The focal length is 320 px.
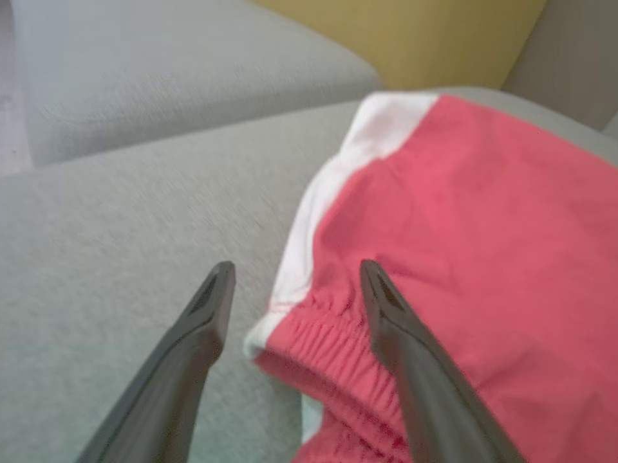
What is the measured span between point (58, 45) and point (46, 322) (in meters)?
0.475

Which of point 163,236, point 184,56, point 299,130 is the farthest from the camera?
point 184,56

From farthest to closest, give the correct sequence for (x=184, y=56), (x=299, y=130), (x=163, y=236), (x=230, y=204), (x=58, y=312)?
(x=184, y=56), (x=299, y=130), (x=230, y=204), (x=163, y=236), (x=58, y=312)

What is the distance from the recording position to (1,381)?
10.1 cm

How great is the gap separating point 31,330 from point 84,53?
1.426 ft

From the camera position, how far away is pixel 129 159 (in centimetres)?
21.2

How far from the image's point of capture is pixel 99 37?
1.424 ft

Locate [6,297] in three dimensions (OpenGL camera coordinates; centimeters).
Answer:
(-13.0, -2.8, -12.4)

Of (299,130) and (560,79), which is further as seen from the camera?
(560,79)

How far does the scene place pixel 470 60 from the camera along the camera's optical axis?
63.4 cm

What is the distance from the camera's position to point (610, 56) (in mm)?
591

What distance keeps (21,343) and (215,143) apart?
0.173m

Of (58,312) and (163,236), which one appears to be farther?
(163,236)

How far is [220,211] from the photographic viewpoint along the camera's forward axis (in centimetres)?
18.1

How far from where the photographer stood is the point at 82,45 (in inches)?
16.23

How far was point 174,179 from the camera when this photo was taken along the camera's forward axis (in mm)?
198

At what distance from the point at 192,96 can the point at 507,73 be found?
707 mm

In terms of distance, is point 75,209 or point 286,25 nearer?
point 75,209

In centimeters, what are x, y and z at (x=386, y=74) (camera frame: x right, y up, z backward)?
(14.9, 30.3, -62.4)

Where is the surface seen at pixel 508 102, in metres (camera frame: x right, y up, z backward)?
(0.256, 0.166, -0.416)

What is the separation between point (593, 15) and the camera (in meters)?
0.585

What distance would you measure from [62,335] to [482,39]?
0.772 meters

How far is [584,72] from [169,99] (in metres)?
0.770
